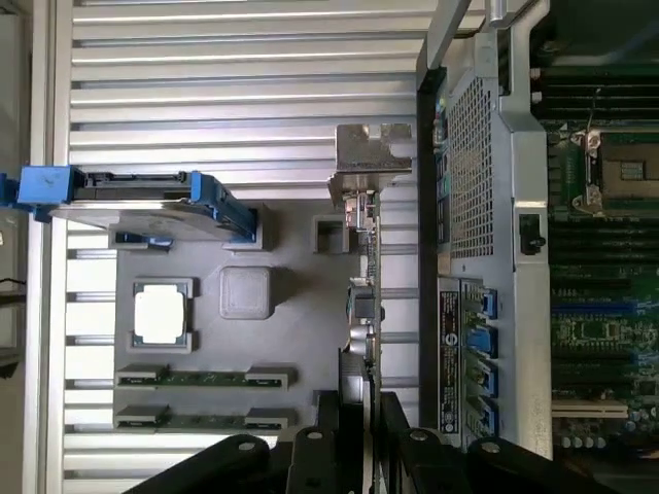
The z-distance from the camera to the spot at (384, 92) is 37.4 centimeters.
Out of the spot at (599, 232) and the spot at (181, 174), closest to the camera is the spot at (181, 174).
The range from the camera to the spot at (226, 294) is 22.0 centimeters.
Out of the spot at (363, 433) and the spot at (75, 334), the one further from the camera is the spot at (75, 334).
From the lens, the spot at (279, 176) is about 37.3 centimeters away.
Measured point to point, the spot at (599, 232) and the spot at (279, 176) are 28.1 centimeters apart.
